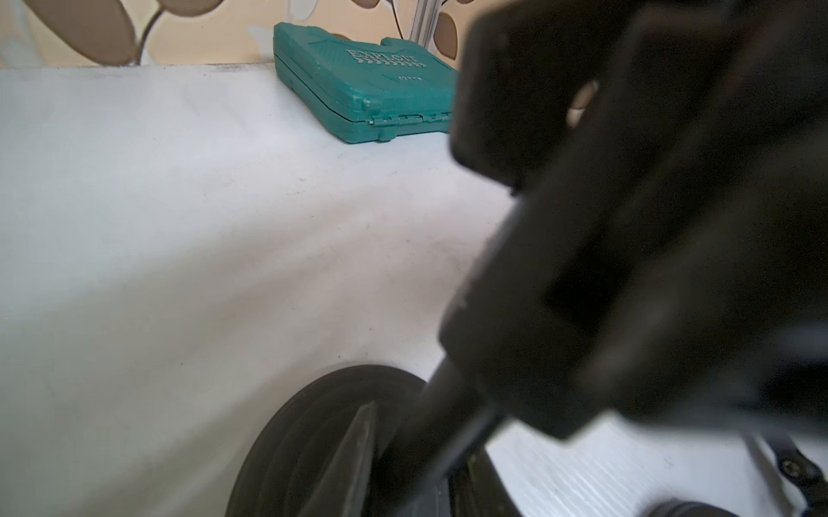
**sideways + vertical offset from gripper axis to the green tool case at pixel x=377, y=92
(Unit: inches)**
left: 1.5; up: 3.8

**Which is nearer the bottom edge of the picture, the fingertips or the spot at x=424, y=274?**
the fingertips

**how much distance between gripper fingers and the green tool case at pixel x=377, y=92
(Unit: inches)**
11.9

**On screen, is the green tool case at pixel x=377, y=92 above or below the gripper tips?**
above

